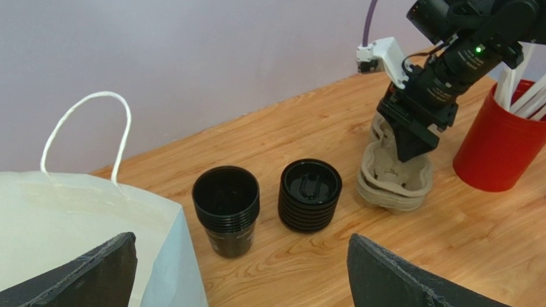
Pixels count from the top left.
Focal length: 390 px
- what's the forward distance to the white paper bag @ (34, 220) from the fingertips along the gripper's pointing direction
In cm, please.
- 13.6 cm
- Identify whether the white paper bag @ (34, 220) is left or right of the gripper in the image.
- left
